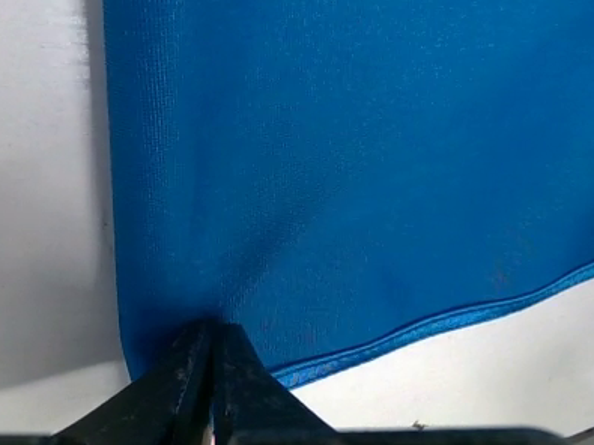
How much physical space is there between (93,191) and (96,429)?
0.168 ft

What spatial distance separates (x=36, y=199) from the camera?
0.106 meters

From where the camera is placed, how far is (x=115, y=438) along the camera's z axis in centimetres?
7.2

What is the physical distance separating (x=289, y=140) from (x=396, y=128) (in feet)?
0.098

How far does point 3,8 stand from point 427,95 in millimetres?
94

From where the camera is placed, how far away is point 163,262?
12.6cm

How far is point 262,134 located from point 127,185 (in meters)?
0.030

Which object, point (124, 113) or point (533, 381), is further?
point (533, 381)

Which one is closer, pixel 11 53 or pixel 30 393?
pixel 11 53

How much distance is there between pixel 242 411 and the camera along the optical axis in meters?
0.084

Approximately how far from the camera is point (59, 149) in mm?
104

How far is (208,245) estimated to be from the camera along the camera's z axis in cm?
13.0

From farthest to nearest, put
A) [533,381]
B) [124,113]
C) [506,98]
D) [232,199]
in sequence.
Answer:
[533,381] → [506,98] → [232,199] → [124,113]

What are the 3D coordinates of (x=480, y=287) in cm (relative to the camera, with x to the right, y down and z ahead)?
(6.2, 2.3, 20.6)

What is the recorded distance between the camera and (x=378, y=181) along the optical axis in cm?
15.1

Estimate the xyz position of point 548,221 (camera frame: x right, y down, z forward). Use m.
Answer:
(0.083, 0.000, 0.205)

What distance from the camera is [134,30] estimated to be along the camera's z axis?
0.319ft

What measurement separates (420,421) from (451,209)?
11.6 cm

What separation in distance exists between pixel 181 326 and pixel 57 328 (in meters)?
0.029

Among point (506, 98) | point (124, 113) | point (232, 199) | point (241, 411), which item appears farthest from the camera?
point (506, 98)

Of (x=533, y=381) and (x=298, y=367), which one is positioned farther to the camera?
(x=533, y=381)

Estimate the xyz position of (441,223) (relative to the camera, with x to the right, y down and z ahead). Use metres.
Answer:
(0.041, 0.001, 0.175)

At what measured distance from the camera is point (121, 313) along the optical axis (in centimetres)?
13.0
